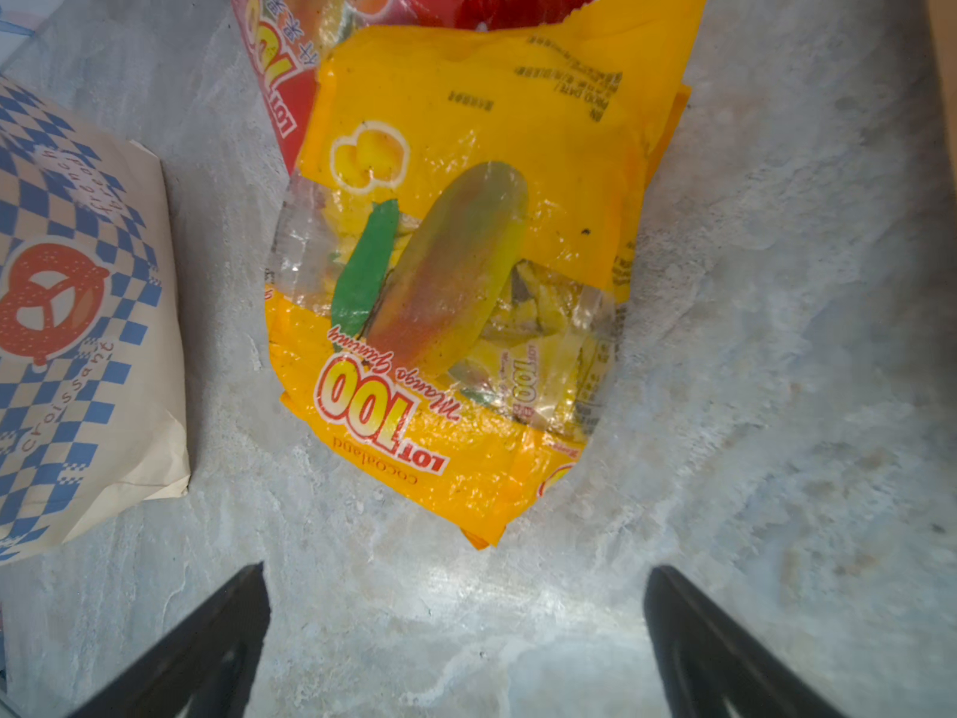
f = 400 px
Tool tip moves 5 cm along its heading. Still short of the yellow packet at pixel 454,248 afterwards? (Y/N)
Y
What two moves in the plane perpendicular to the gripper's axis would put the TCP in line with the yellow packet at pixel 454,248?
left by 0.4 cm and up by 5.8 cm
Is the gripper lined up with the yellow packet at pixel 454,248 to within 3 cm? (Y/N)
N
